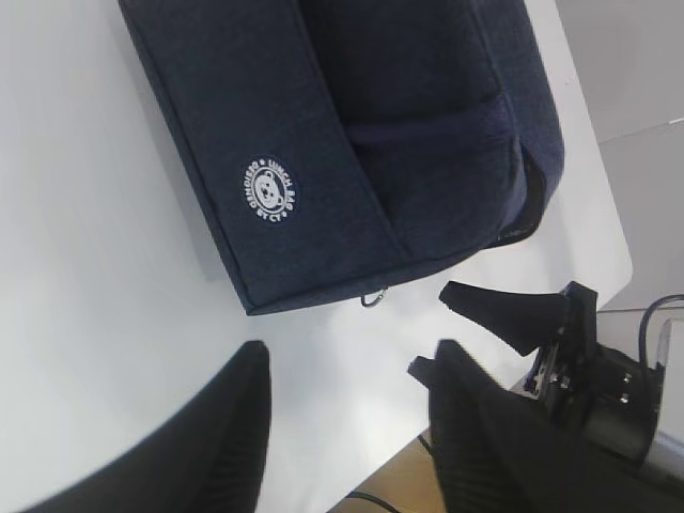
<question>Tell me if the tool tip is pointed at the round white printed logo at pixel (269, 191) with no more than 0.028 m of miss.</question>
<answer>No</answer>
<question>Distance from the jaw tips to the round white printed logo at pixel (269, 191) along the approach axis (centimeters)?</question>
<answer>The round white printed logo at pixel (269, 191): 15.9 cm.</answer>
